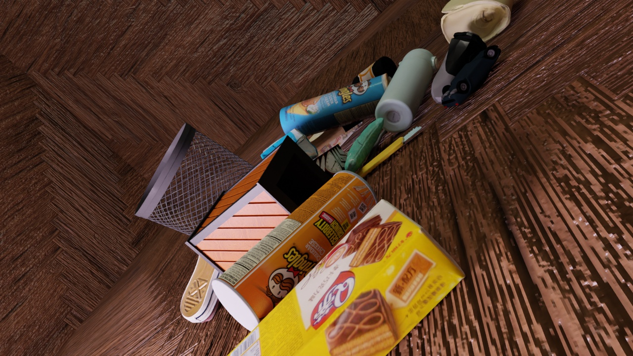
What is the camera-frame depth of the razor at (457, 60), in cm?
71.3
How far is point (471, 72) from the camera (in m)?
0.637
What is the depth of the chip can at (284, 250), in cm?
54.4
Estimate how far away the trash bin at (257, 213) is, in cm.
69.4
